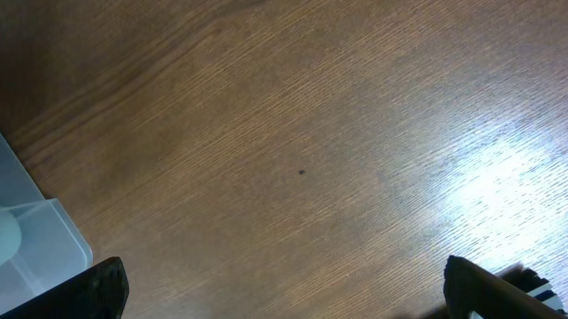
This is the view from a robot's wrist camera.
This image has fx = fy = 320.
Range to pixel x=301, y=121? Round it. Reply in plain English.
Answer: From the viewpoint of this photo, pixel x=301, y=121 is 27 centimeters away.
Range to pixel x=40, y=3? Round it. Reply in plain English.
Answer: From the viewpoint of this photo, pixel x=40, y=3 is 27 centimeters away.
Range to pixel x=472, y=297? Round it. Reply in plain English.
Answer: From the viewpoint of this photo, pixel x=472, y=297 is 8 centimeters away.
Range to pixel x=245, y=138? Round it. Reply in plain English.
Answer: From the viewpoint of this photo, pixel x=245, y=138 is 28 centimeters away.
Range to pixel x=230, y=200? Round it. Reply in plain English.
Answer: From the viewpoint of this photo, pixel x=230, y=200 is 28 centimeters away.
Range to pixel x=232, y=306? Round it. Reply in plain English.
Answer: From the viewpoint of this photo, pixel x=232, y=306 is 30 centimeters away.
